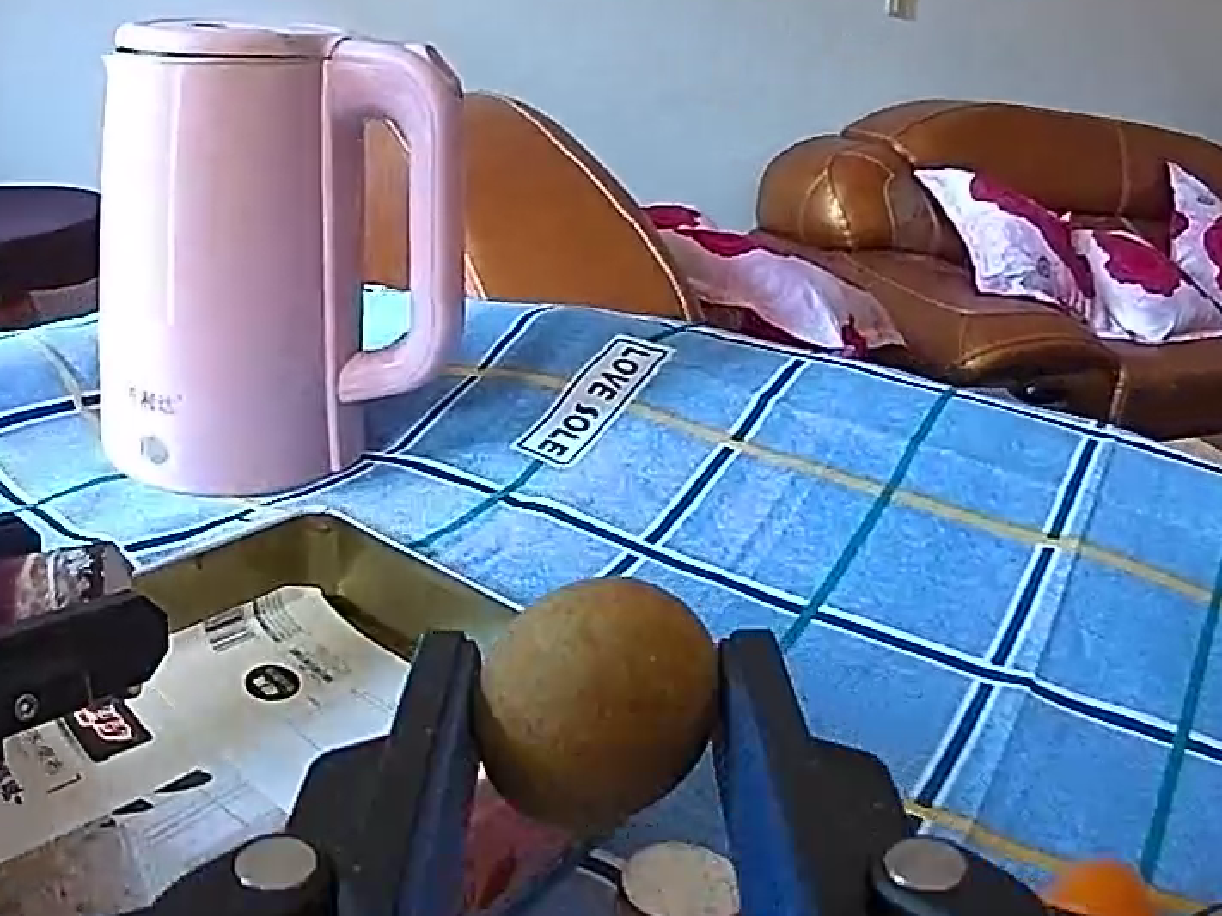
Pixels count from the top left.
Q: How far should the jaws open to grab the round brown fruit in cm? Round it.
A: 3
